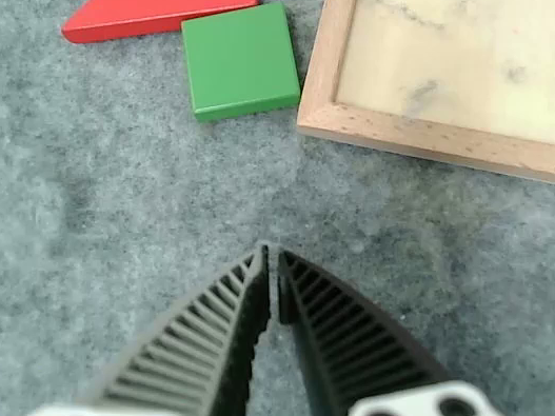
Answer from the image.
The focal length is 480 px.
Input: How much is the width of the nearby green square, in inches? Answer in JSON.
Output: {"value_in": 1.5}
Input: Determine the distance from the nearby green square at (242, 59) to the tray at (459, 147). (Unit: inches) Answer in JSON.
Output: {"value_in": 3.1}
